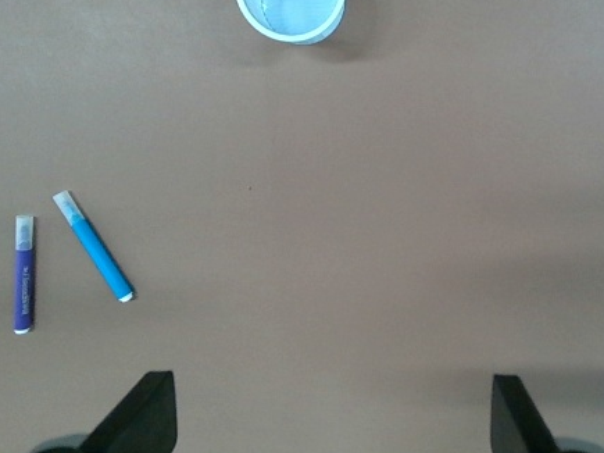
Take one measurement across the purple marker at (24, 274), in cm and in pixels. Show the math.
Real span ≈ 12.9 cm
Edge pixels: (24, 216), (24, 332)
Span in the image = 332 - 216 = 116 px
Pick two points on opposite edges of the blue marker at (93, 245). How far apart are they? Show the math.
Real span ≈ 13.2 cm
Edge pixels: (60, 193), (128, 299)
Span in the image = sqrt((128 - 60)^2 + (299 - 193)^2) = 126 px
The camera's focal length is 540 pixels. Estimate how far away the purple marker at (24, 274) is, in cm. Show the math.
Depth = focal length * real span / span in the image = 540 * 12.9 / 116 = 60.1 cm
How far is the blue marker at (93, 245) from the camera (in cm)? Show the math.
Depth = focal length * real span / span in the image = 540 * 13.2 / 126 = 56.6 cm
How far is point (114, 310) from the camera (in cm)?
58.6
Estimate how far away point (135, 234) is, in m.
0.569
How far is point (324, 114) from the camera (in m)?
0.545
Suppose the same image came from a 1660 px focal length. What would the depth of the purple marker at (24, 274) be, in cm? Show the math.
Depth = focal length * real span / span in the image = 1660 * 12.9 / 116 = 184.6 cm
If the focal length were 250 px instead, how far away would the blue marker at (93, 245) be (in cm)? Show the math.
Depth = focal length * real span / span in the image = 250 * 13.2 / 126 = 26.2 cm
